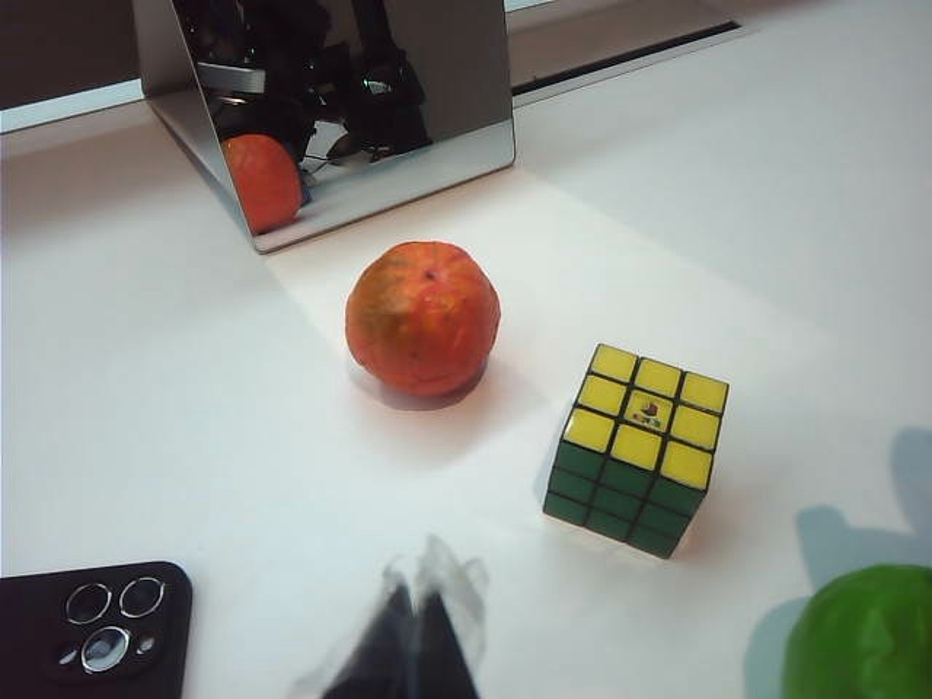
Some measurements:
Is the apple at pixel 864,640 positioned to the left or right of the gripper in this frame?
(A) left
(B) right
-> (B) right
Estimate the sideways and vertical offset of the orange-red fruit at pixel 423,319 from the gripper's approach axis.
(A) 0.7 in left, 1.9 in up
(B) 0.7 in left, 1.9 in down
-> (B) 0.7 in left, 1.9 in down
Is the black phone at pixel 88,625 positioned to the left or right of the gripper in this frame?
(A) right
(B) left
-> (B) left
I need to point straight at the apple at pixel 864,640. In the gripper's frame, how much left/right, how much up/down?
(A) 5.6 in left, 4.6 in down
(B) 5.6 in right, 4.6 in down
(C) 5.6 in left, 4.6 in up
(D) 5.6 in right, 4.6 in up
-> (B) 5.6 in right, 4.6 in down
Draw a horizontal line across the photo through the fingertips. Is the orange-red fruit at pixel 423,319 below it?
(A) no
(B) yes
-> (A) no
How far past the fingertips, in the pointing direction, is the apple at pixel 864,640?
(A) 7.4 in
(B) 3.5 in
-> (B) 3.5 in
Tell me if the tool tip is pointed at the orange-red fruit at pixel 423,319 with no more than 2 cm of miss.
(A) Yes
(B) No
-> (B) No
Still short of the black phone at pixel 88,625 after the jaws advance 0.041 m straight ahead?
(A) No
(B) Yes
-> (B) Yes
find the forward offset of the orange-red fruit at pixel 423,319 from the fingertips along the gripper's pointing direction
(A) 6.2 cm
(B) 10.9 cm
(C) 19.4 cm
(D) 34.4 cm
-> (C) 19.4 cm
